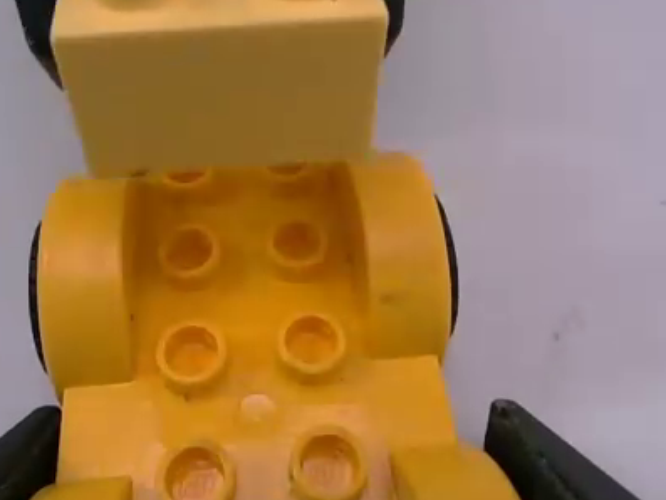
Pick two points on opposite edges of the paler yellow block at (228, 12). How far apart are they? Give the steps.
Real size ≈ 3.2 cm
Edge pixels: (53, 25), (380, 1)
Size in the image = √((380 - 53)² + (25 - 1)²) = 328 px
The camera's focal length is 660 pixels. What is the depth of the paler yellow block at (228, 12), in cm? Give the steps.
Distance = focal length · real size / size in the image = 660 · 3.2 / 328 = 6.4 cm
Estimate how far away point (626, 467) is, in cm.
10.5
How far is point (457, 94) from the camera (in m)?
0.159
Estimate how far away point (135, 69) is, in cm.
6.5
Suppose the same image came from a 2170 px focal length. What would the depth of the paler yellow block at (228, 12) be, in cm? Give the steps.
Distance = focal length · real size / size in the image = 2170 · 3.2 / 328 = 21.2 cm
